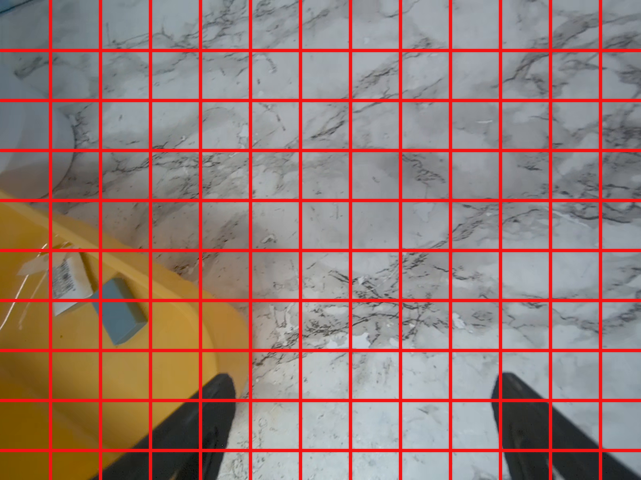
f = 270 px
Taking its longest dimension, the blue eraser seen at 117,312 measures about 4.8 cm.
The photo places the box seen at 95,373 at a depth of 21.8 cm.
